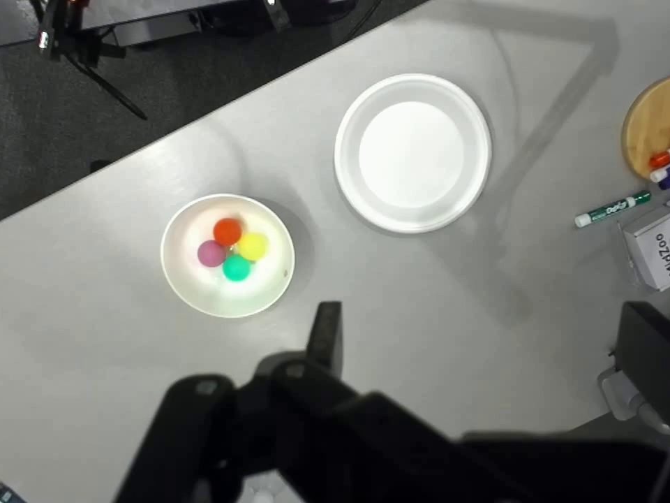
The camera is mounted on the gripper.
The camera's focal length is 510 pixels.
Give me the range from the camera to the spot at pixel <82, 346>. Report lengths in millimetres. 825 mm
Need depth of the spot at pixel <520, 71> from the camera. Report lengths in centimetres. 70.7 cm
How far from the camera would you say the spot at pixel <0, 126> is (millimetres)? 1459 mm
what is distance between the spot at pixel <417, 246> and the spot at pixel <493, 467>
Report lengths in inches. 28.1 in
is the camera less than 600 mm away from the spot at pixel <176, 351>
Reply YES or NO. NO
